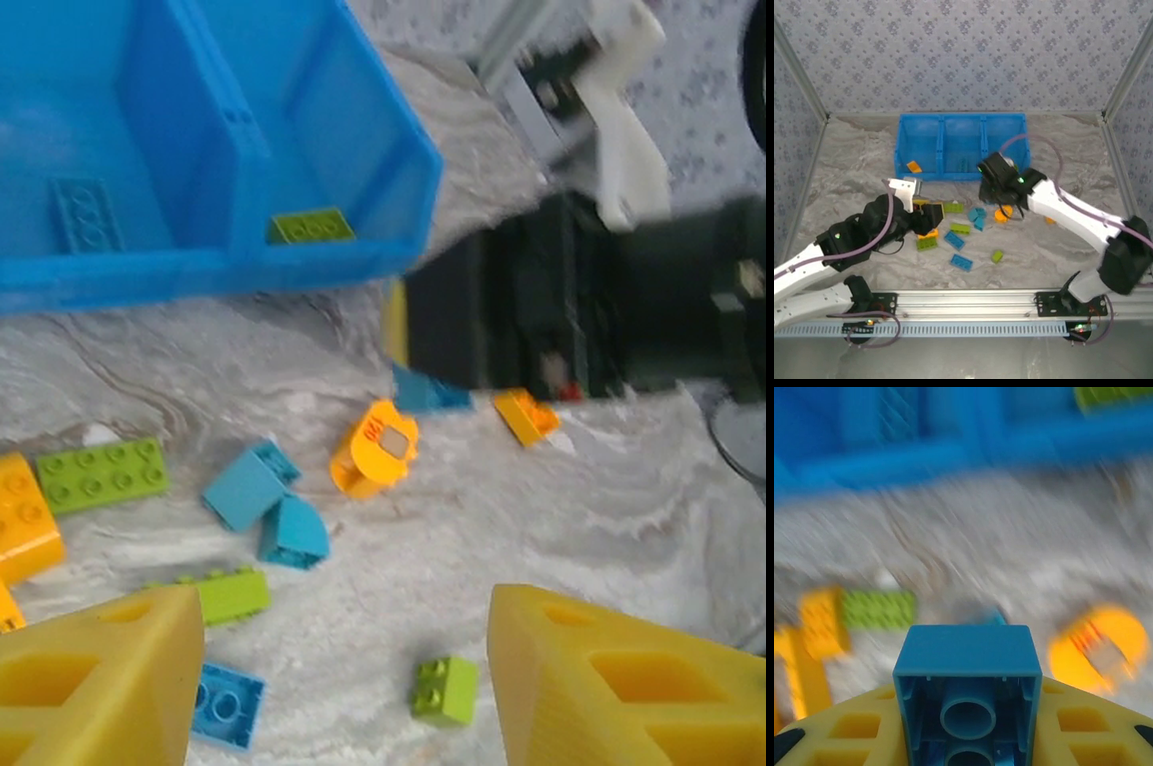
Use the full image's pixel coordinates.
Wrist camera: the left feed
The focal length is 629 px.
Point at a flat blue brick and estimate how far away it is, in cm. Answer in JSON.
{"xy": [225, 706], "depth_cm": 29.6}
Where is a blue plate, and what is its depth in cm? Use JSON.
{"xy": [85, 212], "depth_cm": 39.4}
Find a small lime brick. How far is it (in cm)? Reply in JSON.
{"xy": [446, 688], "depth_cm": 33.6}
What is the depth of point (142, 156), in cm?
46.5
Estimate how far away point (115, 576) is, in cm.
32.0
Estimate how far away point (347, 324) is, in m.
0.481
